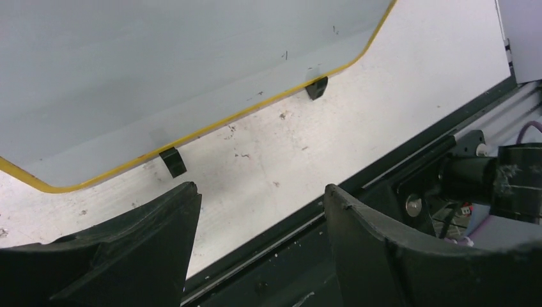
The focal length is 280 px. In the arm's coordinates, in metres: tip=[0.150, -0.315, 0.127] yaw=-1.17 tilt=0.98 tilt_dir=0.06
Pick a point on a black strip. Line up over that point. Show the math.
Black strip: pixel (287, 226)
Where the gripper would land: (209, 176)
Gap right in the image ≈ 0.083 m
Gap up in the image ≈ -0.055 m
Image right, in the arm's axes = (cos(yaw), sin(yaw)) = (cos(-1.17), sin(-1.17)) = (0.390, -0.921)
Image up, in the arm's axes = (-sin(yaw), cos(yaw)) = (0.921, 0.390)
Move = gap right × image right + gap up × image up = 0.083 × (0.390, -0.921) + (-0.055) × (0.921, 0.390) = (-0.018, -0.098) m
Goal = tip + move = (0.150, -0.315) + (-0.018, -0.098) = (0.132, -0.413) m
Length of the move = √((-0.018)² + (-0.098)²) = 0.100 m
Already lined up (within 0.02 m)? 0.100 ≥ 0.02, so no
